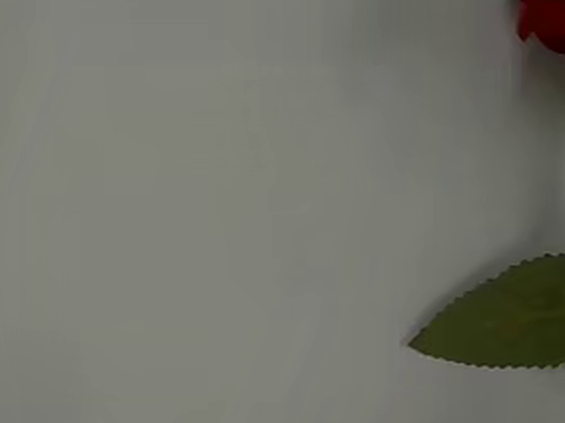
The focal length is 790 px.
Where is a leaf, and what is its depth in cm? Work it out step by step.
Pixel: (538, 310)
Edge pixels: (531, 260), (531, 368)
Size in the image = 368 − 260 = 108 px
Physical size ≈ 3.0 cm
Distance from the camera = focal length × physical size ÷ size in the image = 790 × 3.0 ÷ 108 = 21.9 cm
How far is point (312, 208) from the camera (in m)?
0.216
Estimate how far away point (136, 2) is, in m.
0.208
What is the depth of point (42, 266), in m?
0.222
